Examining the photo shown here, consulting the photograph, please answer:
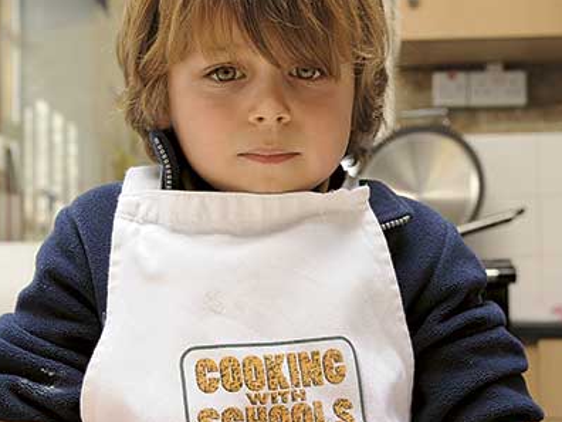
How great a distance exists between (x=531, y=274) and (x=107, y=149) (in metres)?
1.31

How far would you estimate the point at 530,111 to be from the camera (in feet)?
9.57

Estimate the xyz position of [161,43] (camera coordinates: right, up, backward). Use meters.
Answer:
(-0.09, 0.13, -0.81)

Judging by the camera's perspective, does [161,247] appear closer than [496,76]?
Yes

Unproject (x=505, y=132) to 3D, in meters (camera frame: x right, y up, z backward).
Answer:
(0.62, 0.22, -2.91)

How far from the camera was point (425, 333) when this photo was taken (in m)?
0.83

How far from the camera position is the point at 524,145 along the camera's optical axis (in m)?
2.90

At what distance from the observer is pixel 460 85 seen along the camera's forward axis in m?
2.90

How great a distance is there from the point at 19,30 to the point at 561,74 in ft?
5.44

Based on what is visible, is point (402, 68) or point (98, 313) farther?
point (402, 68)

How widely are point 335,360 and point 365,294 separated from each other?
0.07 meters

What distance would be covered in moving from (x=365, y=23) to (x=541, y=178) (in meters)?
2.17

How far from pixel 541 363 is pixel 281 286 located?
1.56 m

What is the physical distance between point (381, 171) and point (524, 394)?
197 cm

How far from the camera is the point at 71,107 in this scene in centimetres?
321

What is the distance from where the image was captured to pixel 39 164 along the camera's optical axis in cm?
322

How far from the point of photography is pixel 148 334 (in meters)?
0.79

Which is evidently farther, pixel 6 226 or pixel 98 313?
pixel 6 226

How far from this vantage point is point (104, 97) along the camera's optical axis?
3228mm

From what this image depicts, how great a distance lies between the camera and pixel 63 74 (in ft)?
10.7

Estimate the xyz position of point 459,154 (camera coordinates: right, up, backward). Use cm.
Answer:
(47, 15, -275)
